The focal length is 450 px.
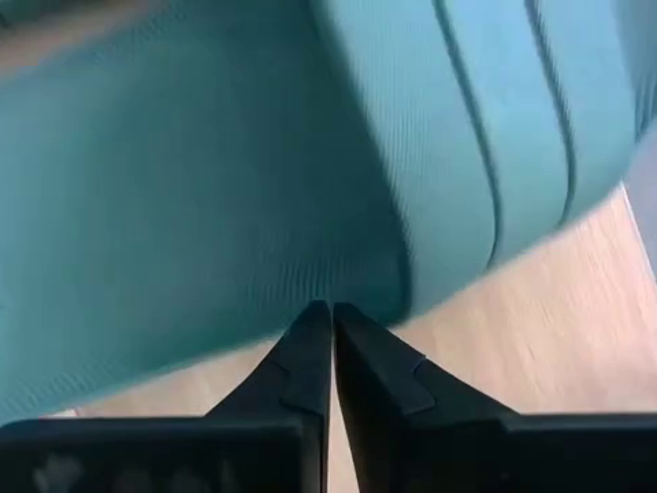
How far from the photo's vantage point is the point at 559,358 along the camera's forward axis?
159 mm

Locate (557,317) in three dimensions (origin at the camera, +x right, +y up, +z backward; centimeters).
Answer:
(7.9, -2.4, -15.9)

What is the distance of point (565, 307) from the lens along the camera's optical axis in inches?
6.26

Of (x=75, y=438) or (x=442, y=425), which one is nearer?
(x=75, y=438)

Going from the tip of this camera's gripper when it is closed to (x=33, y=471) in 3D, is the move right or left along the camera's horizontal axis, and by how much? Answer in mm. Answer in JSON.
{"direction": "left", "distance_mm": 27}

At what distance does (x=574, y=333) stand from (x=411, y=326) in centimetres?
6.0

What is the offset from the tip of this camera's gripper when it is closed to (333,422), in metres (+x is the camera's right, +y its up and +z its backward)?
(-0.002, -0.039, -0.036)

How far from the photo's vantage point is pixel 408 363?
75 millimetres

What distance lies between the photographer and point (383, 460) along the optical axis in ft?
0.24

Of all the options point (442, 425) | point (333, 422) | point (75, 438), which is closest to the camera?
point (75, 438)

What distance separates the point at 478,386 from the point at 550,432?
0.13m

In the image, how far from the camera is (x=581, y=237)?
15.9 centimetres

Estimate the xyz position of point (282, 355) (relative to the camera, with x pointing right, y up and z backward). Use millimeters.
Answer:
(-8, -19, -75)

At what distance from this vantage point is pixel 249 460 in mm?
35

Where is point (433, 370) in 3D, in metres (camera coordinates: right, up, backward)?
(0.017, -0.020, -0.074)

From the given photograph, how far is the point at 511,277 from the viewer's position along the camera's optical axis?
155 mm

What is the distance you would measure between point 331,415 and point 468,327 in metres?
0.05

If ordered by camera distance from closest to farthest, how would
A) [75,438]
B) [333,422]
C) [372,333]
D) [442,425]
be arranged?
1. [75,438]
2. [442,425]
3. [372,333]
4. [333,422]

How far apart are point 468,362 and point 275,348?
96mm

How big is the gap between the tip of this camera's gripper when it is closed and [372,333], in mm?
23

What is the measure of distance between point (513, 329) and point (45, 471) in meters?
0.15

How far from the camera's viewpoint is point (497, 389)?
15.5 centimetres

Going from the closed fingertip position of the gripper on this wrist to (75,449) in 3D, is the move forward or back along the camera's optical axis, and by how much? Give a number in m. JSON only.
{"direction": "back", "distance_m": 0.076}

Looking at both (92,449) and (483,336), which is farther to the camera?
(483,336)

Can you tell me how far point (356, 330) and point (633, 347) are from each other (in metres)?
0.13

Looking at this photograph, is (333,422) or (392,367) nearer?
(392,367)

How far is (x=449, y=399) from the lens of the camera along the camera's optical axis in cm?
6.4
